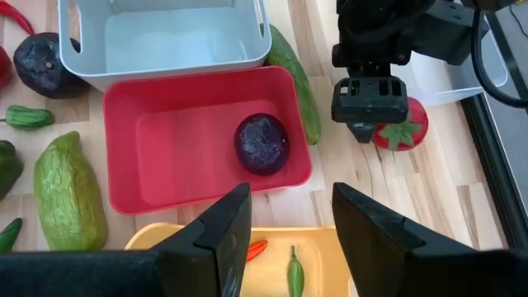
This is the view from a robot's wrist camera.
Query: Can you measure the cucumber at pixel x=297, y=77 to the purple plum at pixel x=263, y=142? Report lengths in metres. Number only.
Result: 0.094
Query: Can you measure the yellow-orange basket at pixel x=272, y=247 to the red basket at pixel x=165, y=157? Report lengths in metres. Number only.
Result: 0.159
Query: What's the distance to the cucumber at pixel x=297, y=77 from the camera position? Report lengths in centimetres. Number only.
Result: 30.9
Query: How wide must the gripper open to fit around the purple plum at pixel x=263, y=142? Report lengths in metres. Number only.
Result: 0.054
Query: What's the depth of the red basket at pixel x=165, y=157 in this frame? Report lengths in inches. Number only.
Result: 12.1
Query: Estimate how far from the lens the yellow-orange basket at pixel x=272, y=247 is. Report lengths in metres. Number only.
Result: 0.296
